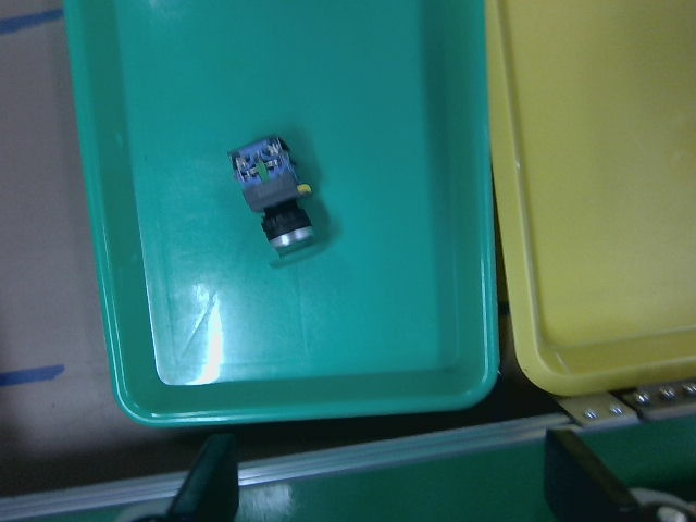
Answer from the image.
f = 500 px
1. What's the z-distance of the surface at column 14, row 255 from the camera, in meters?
0.344
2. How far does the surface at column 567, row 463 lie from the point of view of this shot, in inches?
5.1
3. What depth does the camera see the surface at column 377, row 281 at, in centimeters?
34.0
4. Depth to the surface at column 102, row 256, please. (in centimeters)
31.8
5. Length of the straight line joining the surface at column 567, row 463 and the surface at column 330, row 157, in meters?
0.244
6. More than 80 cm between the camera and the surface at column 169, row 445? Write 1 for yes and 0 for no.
0
